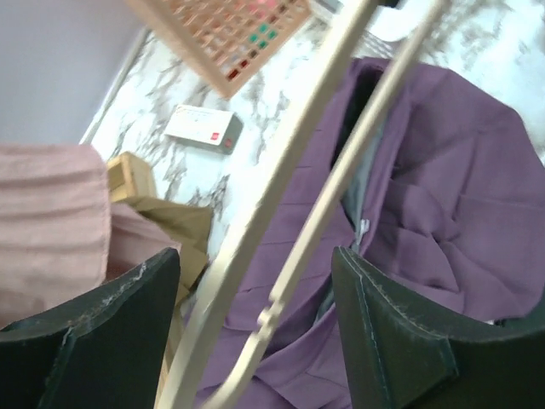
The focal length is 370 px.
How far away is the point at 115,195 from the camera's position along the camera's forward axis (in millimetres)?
618

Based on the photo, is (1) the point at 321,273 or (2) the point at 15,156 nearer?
(2) the point at 15,156

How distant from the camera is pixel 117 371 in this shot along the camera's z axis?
0.284 ft

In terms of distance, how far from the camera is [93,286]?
29.5 cm

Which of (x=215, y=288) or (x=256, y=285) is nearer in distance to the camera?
(x=215, y=288)

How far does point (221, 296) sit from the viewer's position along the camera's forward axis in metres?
0.13

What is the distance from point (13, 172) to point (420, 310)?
10.87 inches

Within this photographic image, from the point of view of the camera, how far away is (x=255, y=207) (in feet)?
0.42

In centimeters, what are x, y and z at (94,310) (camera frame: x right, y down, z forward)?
(-4.0, 2.4, 8.3)

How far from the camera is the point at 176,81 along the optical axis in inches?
26.15

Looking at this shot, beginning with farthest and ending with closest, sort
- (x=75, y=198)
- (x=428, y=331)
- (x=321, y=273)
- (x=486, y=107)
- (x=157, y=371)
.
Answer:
(x=486, y=107) → (x=321, y=273) → (x=75, y=198) → (x=157, y=371) → (x=428, y=331)

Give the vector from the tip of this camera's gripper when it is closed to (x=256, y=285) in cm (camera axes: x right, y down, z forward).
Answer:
(-1.2, 7.4, 28.0)

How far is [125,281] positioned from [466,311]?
1.190 feet

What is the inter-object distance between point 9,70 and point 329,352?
0.64m

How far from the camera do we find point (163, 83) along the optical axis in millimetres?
675

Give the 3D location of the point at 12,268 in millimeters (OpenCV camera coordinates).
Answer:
(-184, 45, 259)

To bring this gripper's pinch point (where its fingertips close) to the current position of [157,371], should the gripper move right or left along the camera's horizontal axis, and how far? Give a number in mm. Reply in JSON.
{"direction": "left", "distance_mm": 31}

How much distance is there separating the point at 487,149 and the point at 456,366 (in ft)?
1.41

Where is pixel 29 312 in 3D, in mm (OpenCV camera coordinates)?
(-206, 91, 310)

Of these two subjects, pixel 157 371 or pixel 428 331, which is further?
pixel 157 371

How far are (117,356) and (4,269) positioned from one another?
0.742ft

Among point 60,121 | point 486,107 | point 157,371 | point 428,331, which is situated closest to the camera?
point 428,331

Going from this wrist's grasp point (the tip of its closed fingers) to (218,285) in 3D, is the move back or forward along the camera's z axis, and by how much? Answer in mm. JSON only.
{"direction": "back", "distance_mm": 21}

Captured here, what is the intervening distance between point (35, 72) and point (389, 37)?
1.877ft

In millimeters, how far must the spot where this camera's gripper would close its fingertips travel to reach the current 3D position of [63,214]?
197

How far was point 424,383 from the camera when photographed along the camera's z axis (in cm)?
6.2

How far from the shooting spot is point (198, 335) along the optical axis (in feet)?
0.43
